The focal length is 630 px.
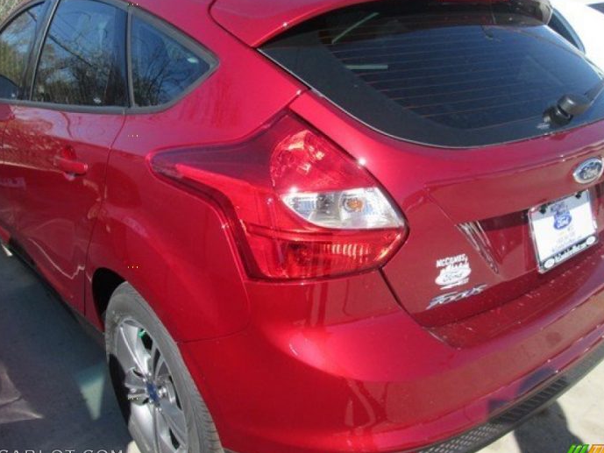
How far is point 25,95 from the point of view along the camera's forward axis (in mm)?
2894

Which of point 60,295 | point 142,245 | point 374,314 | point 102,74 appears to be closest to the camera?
point 374,314

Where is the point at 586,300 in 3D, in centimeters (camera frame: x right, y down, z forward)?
(93, 24, 207)

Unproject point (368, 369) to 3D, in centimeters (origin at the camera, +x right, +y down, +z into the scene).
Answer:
(17, 36, 159)

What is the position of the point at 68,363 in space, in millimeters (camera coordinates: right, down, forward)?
(-1125, 660, 3063)

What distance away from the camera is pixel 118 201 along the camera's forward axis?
203cm

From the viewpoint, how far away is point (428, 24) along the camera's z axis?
2056 millimetres

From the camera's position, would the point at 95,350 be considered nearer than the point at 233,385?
No

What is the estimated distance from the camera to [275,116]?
165 centimetres

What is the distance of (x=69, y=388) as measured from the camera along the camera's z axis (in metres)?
2.89

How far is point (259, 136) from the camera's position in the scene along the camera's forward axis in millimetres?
1648

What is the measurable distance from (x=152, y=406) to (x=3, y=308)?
1.70m

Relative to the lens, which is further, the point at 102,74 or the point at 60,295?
the point at 60,295

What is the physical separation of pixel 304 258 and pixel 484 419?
0.69 m

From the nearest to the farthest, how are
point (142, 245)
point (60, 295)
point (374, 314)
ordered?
point (374, 314), point (142, 245), point (60, 295)

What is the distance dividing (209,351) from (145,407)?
79 cm

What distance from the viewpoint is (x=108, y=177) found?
208cm

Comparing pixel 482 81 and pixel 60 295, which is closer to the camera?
pixel 482 81

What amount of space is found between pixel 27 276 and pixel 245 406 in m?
2.68

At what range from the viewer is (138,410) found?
95.3 inches

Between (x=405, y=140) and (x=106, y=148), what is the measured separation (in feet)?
3.35

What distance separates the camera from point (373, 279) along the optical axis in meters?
1.61

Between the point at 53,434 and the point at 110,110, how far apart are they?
1.37 metres
